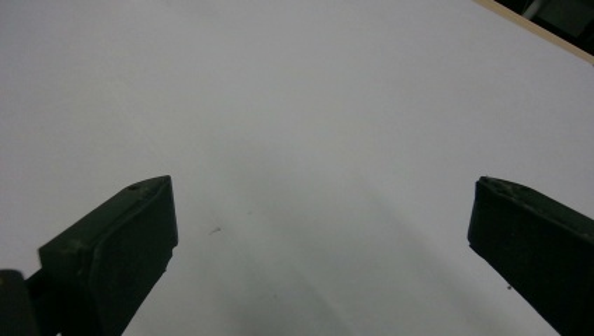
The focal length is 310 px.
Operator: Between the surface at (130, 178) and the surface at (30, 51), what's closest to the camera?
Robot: The surface at (130, 178).
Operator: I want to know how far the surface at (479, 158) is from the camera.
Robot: About 20.4 cm.
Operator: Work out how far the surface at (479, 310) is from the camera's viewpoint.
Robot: About 14.6 cm.
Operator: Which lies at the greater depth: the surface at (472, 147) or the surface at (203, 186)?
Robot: The surface at (472, 147).
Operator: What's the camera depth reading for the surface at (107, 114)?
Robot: About 17.6 cm.
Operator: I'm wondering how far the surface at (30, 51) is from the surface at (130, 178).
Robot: About 12.4 cm.
